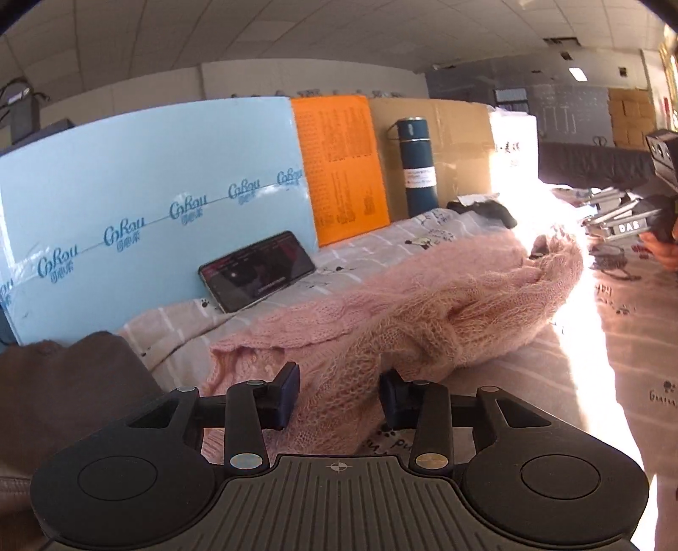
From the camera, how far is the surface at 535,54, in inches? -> Close to 137.6 in.
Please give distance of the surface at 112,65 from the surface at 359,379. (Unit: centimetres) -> About 400.2 cm apart.
